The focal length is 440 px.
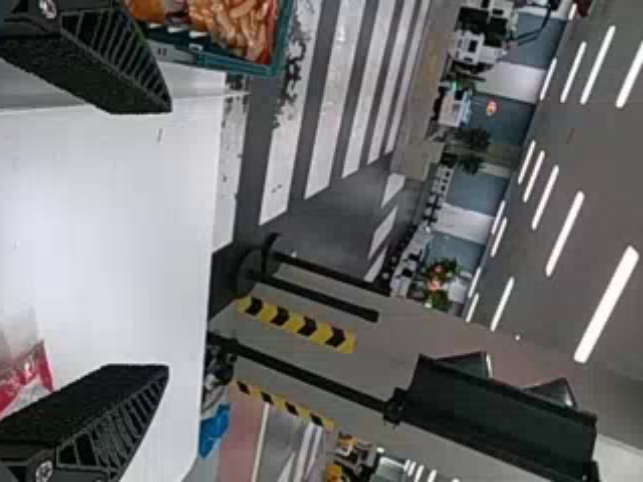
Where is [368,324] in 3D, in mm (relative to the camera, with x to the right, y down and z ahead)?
(319, 559, 2922)

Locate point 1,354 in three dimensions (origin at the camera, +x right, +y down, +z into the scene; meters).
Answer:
(-0.317, 0.113, 0.438)

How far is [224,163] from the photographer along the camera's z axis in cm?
217.0

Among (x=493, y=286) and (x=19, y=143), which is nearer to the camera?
(x=19, y=143)

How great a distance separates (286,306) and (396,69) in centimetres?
344.1

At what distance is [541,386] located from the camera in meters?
1.845

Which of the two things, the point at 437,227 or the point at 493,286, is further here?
the point at 437,227

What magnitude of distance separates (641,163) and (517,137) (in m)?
10.835

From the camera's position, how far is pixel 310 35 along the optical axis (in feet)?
8.578

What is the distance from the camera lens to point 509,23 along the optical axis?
27.797 ft

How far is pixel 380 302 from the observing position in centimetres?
321.9

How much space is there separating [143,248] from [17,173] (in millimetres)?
213

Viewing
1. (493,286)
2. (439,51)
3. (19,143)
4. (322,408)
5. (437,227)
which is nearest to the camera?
(19,143)

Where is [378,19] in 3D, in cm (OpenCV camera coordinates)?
(50.4, -194.7, 377.5)

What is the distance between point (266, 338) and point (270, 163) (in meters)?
1.143

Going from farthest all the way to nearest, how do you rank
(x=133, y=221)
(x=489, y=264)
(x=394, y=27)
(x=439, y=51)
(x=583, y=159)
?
(x=489, y=264), (x=439, y=51), (x=583, y=159), (x=394, y=27), (x=133, y=221)

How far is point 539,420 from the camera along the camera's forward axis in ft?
5.498

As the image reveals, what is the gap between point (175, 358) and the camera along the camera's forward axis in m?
0.765

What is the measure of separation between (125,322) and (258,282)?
2.416 metres

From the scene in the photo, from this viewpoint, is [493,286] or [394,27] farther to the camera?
[493,286]

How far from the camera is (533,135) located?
12.091 m

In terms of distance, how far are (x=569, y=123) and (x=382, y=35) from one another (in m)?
5.616

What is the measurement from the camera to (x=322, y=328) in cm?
268.4
